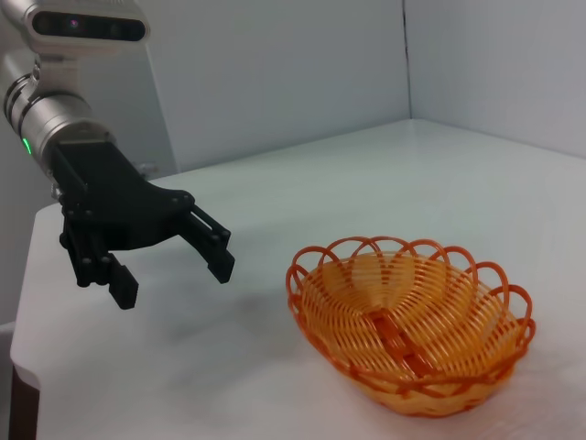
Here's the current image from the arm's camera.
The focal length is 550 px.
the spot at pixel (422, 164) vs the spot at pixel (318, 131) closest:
spot at pixel (422, 164)
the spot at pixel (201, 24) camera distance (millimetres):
793
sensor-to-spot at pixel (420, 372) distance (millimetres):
315
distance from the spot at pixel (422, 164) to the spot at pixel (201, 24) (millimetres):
373
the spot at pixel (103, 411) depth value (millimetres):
343
